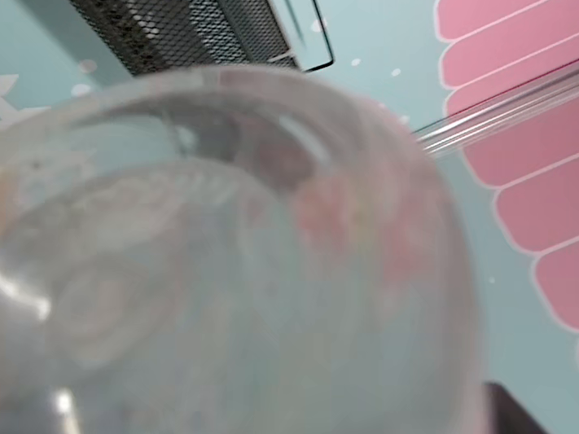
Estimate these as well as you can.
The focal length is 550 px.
Q1. If I'm looking through this camera, how far away is the surface at <403, 43> (millimeters)?
A1. Around 713mm

Q2. How far into the scene is the surface at <548, 47>, counting from the camera (millimeters)?
A2. Around 817mm

Q3. 2000mm: is the surface at <434, 122> farther than that from the camera? Yes or no?
A3. No

Q4. Tell me whether the surface at <38, 44> is closer to the camera than the surface at <396, 43>. Yes or no?
A4. Yes

Q5. Let me know the depth of the surface at <497, 228>. Report lengths in millimeters.
A5. Around 835mm

Q6. How far from the camera would you say the surface at <101, 22> is (millimeters)?
A6. Around 318mm

Q7. Using depth, how far is the surface at <396, 43> from the surface at <38, 44> (millimeters)?
A7. Around 444mm

